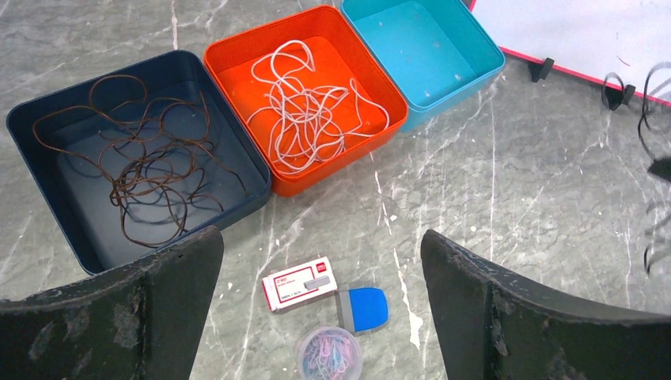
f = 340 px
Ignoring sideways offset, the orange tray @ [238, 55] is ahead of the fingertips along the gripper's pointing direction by 31.2 cm.
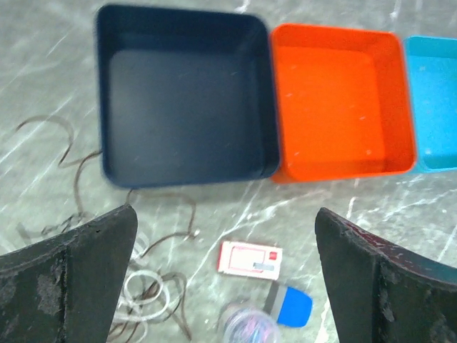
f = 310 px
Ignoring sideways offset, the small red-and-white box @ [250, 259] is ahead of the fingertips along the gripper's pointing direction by 6.9 cm.
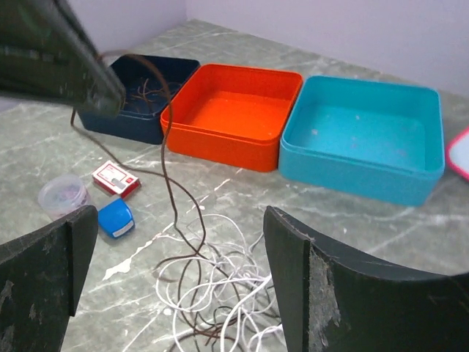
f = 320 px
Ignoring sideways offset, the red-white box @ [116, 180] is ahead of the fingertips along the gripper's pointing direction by 21.0 cm.
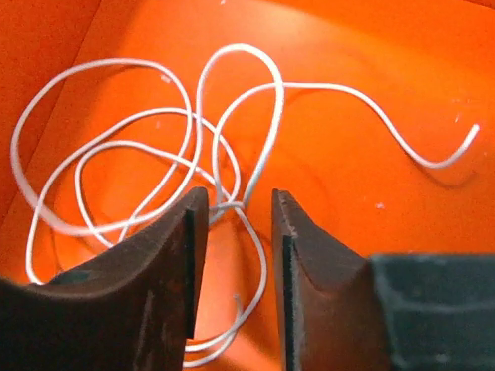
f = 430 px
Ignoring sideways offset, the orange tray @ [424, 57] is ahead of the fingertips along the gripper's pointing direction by 4.5 cm.
